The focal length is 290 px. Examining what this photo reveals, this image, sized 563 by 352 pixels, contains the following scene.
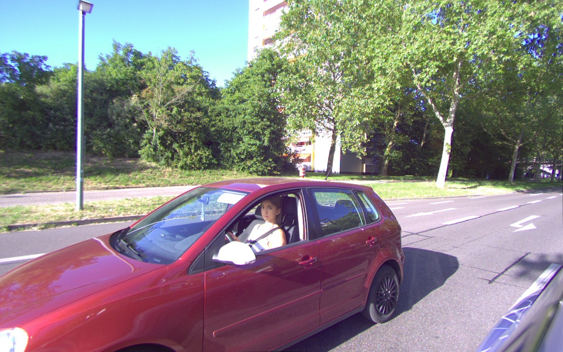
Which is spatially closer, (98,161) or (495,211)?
(495,211)

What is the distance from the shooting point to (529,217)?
1035cm

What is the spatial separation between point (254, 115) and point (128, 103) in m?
9.15

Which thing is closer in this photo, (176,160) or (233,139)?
(176,160)

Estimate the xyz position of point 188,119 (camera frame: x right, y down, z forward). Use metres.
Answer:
(-6.07, -3.48, 19.69)

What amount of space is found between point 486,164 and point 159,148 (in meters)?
51.3

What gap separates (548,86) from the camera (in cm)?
1917

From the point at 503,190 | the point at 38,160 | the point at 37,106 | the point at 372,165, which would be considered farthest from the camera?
the point at 372,165

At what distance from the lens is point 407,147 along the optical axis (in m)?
40.9

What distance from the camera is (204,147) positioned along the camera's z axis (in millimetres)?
21223

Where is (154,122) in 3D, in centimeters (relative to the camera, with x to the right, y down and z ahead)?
(-789, -308, 1857)

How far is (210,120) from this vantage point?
22.1m

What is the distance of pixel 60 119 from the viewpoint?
1808 cm

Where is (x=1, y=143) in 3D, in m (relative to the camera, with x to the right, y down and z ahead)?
(-15.98, -1.63, 16.81)

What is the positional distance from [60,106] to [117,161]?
5411 mm

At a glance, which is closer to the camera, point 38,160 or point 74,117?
point 38,160

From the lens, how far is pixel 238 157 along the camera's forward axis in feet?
73.5

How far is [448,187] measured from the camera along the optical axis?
21.7 meters

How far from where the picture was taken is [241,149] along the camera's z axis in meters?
21.6

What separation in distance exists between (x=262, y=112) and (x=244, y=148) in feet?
10.7

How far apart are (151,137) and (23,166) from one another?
6.71 m

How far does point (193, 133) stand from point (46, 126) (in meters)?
8.61

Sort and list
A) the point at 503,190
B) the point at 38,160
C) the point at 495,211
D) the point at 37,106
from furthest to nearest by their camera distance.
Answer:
the point at 503,190, the point at 37,106, the point at 38,160, the point at 495,211
